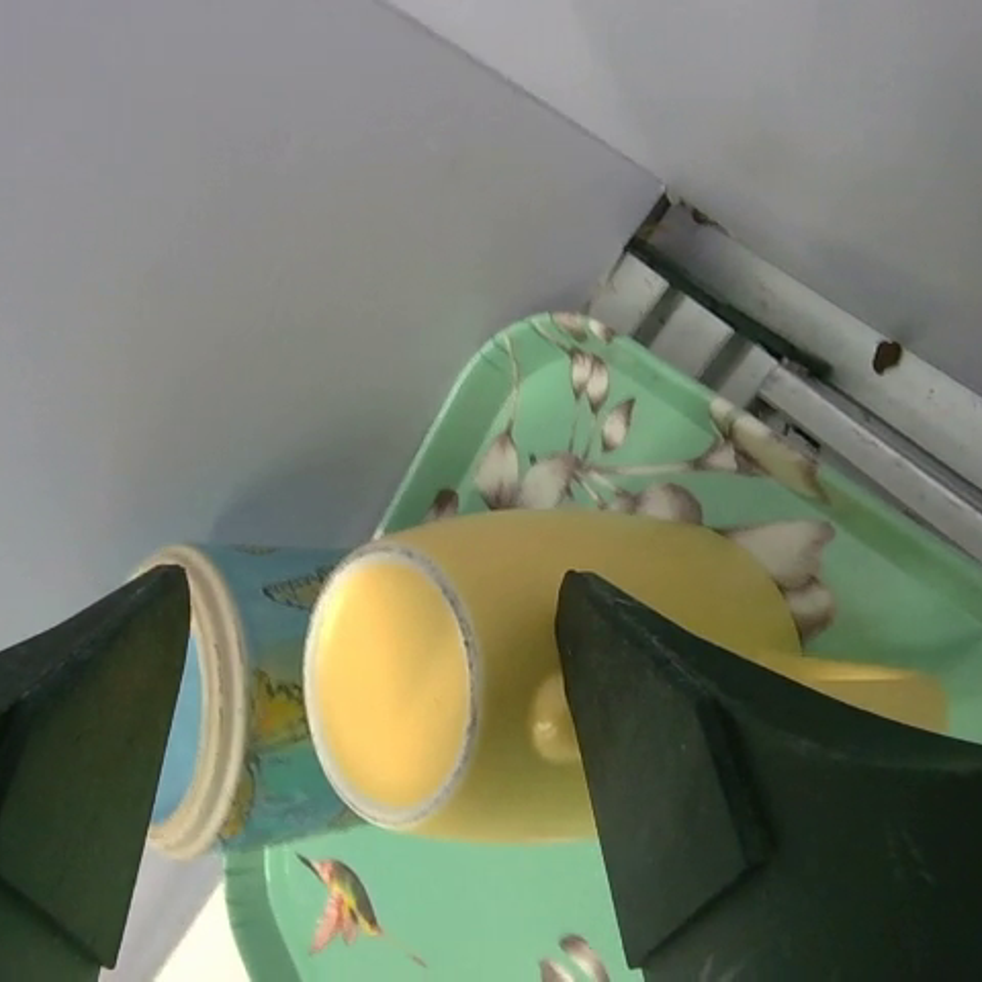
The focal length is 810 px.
Query: For a person standing where the camera is and facing the same way, which hand, left or right, is nearer to the blue mug near (275,706)?
Result: Left
Query: If this photo were flipped left to right, which half would the blue mug near (275,706) appear in, left or right?
Result: Right
